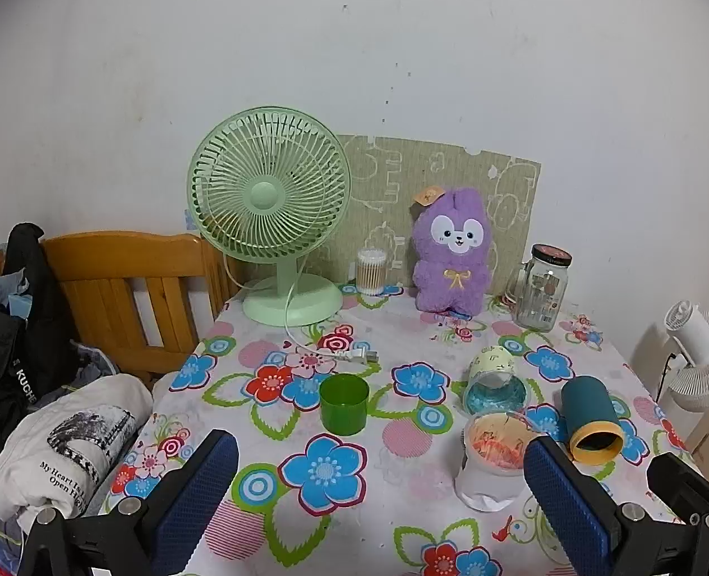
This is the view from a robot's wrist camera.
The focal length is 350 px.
- How far does the camera sit from the purple plush rabbit at pixel (x=451, y=252)?
- 55.5 cm
- Please determine whether the wooden bed headboard at pixel (x=129, y=291) is closer to the camera than the mint-green desk fan at pixel (x=269, y=190). Reply YES or NO.
- NO
- What's the distance from my viewpoint to pixel (x=418, y=558)?
- 21.1 cm
- What is the distance between the camera and pixel (x=672, y=290)?
- 63.5 cm
- Estimate depth: pixel (x=455, y=196).
- 58.5 cm
